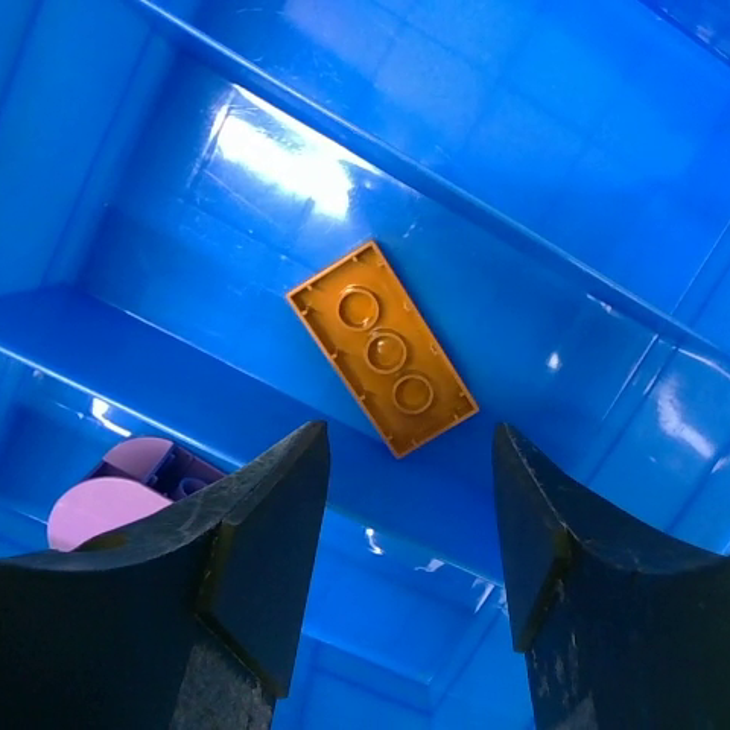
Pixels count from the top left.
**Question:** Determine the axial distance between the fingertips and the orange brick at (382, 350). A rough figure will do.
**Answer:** 43 millimetres.

